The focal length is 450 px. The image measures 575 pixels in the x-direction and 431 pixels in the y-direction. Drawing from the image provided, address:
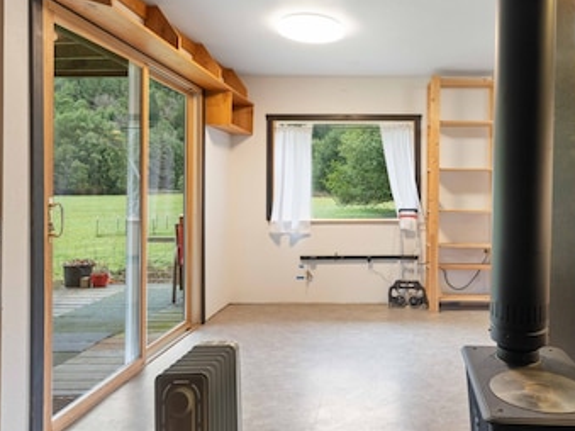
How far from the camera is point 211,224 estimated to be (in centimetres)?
454

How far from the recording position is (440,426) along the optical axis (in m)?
2.22

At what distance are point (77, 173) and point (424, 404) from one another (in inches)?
91.1

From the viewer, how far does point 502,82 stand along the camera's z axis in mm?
1118

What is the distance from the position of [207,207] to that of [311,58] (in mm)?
1715

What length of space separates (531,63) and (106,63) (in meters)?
2.60

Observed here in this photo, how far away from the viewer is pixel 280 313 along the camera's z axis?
15.2ft

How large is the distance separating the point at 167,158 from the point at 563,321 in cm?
315

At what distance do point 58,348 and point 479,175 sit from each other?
153 inches

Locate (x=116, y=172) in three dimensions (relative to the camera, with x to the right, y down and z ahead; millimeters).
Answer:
(-1037, -288, 3073)

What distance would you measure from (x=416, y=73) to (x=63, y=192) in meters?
3.43

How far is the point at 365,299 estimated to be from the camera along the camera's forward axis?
4.80m

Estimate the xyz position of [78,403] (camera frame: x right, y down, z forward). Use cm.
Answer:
(-107, 99, 273)

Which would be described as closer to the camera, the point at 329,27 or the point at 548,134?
the point at 548,134

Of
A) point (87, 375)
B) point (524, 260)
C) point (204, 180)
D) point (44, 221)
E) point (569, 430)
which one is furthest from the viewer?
point (204, 180)

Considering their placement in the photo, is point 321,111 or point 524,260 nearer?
point 524,260

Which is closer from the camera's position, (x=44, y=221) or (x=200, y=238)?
(x=44, y=221)

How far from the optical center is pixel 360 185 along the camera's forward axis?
4830mm

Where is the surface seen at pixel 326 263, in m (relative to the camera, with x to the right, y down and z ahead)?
(0.46, 0.51, 4.87)

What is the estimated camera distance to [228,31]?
138 inches

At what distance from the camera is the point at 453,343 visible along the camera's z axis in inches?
134

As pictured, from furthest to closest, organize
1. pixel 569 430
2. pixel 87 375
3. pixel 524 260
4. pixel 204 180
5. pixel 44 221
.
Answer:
1. pixel 204 180
2. pixel 87 375
3. pixel 44 221
4. pixel 524 260
5. pixel 569 430

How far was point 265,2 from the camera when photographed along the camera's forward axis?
9.51 ft
